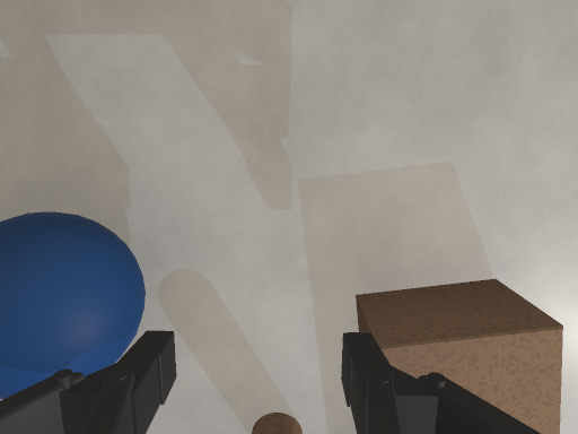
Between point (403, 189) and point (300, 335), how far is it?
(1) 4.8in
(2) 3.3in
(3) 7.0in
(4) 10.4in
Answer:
2
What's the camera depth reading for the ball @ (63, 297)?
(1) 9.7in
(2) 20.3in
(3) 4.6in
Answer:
3
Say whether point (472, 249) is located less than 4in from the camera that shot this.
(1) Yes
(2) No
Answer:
2
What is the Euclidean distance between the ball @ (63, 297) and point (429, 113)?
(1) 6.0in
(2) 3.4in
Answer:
1
